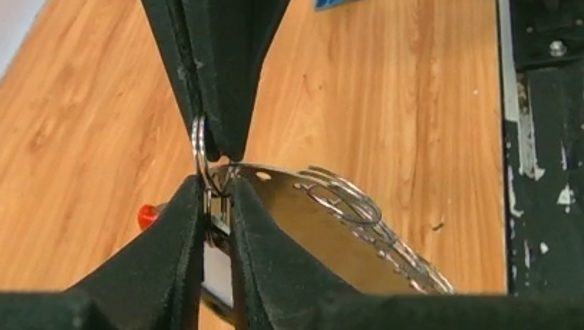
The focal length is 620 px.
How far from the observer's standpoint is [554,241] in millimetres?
466

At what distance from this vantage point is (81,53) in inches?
33.70

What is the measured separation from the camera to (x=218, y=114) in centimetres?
14.0

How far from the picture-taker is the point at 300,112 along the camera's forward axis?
627mm

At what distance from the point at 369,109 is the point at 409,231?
0.138m

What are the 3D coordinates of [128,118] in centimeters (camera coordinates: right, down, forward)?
(-19.8, -5.6, 72.8)

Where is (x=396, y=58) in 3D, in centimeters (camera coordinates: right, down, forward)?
(10.2, -10.6, 62.2)

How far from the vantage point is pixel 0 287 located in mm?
644

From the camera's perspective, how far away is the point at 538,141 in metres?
0.514

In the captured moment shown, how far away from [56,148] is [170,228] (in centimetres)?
69.7

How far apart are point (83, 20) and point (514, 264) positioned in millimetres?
709

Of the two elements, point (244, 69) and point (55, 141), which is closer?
point (244, 69)

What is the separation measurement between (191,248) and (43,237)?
621mm

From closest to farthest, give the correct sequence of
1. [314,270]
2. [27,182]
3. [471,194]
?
1. [314,270]
2. [471,194]
3. [27,182]

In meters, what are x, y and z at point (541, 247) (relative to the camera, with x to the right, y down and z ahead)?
(0.173, 0.057, 0.466)

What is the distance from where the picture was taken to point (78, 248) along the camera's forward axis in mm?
633

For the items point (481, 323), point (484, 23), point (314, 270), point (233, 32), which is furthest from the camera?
point (484, 23)

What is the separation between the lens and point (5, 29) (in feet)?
3.097

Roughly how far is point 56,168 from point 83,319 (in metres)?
0.735

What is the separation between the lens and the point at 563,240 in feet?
1.523

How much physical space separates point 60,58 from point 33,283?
37.6cm

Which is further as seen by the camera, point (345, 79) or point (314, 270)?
point (345, 79)

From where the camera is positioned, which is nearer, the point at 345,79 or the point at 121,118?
the point at 345,79
